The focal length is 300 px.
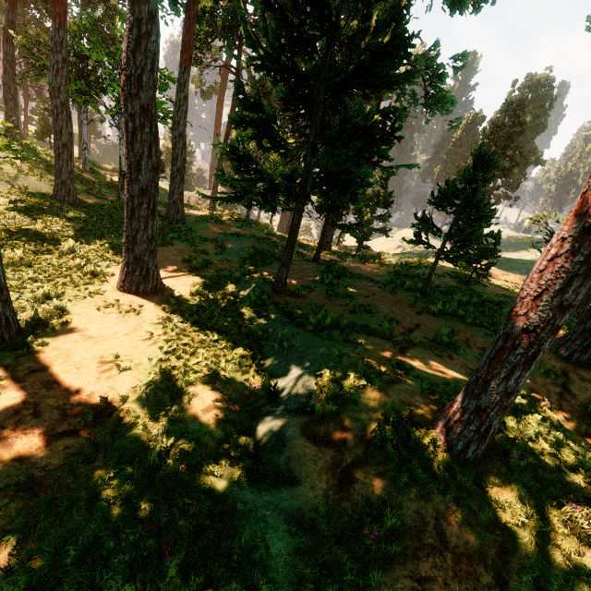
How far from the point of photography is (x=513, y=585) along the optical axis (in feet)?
12.0

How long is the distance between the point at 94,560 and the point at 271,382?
13.1ft

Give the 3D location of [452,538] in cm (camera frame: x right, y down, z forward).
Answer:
(212, 329, 400)

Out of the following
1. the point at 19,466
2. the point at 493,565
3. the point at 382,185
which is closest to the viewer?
the point at 493,565

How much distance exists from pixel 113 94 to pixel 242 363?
2082 cm

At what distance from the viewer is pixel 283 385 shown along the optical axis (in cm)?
676

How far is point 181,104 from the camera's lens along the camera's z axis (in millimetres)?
18359

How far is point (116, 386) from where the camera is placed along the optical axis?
6.01 meters

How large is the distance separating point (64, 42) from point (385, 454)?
2379 centimetres

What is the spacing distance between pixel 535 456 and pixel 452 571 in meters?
2.65

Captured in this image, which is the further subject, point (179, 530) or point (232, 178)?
point (232, 178)

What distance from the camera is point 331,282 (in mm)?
13766

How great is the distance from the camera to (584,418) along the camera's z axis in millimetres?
7141

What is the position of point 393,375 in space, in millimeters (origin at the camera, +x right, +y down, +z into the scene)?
(2227, 1809, 6691)

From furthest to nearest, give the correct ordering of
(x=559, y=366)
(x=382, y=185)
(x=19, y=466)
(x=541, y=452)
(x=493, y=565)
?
(x=382, y=185) → (x=559, y=366) → (x=541, y=452) → (x=19, y=466) → (x=493, y=565)

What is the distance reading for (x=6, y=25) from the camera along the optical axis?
22000 mm

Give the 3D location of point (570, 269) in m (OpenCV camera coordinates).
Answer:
(3.43, -0.33, 3.69)

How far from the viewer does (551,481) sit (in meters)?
4.70

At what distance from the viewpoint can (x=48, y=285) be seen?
30.0 feet

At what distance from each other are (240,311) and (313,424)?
558cm

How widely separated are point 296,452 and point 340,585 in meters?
1.71

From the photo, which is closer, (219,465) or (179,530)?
(179,530)
